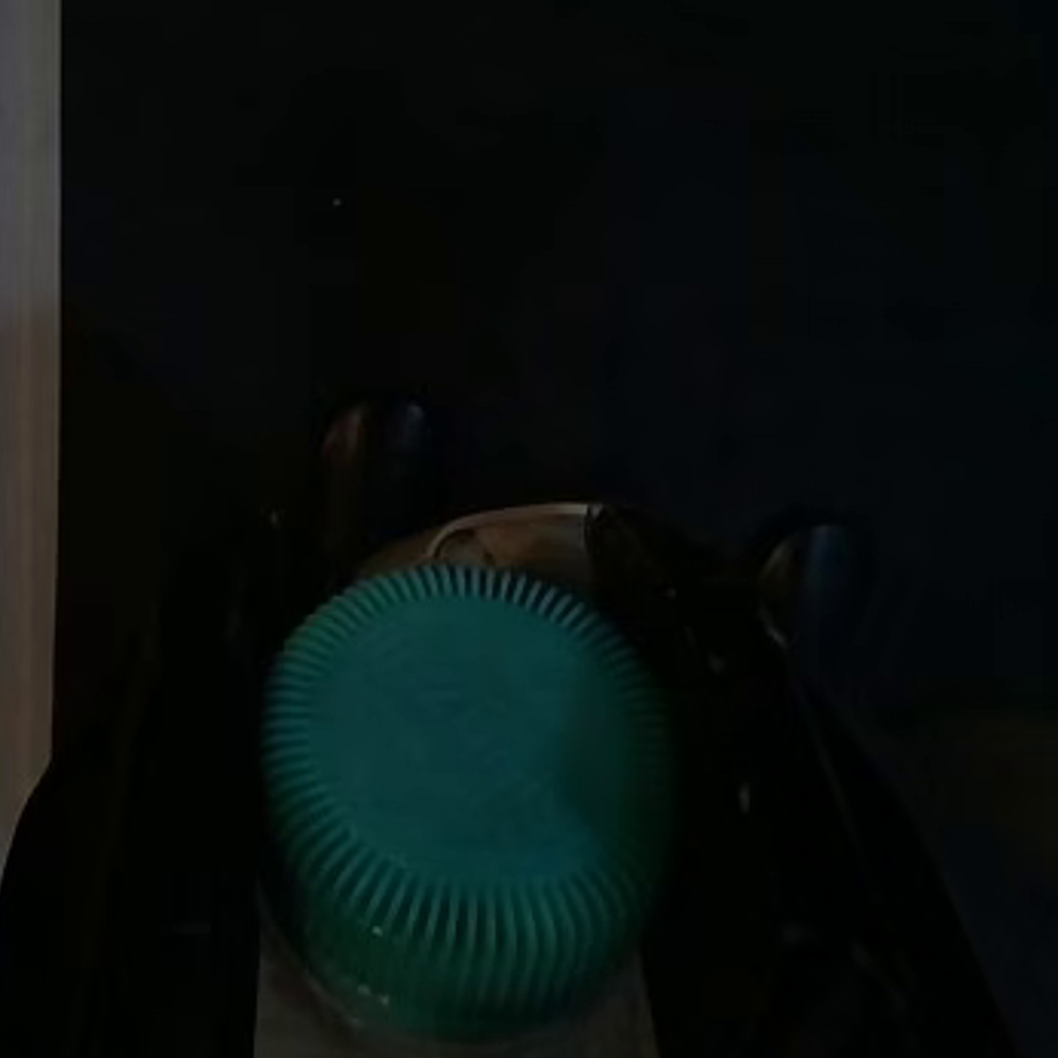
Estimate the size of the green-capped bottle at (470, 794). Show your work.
Physical size: about 3.2 cm
Edges: (470, 567), (470, 1044)
Apparent size = 1044 - 567 = 477 px
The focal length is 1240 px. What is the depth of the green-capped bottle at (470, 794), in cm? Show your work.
Depth = focal length * physical size / apparent size = 1240 * 3.2 / 477 = 8.3 cm
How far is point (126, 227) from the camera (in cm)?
58.7
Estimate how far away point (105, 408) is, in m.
0.598
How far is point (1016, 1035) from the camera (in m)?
0.060
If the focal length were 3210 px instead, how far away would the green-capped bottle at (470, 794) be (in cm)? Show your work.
Depth = focal length * physical size / apparent size = 3210 * 3.2 / 477 = 21.5 cm
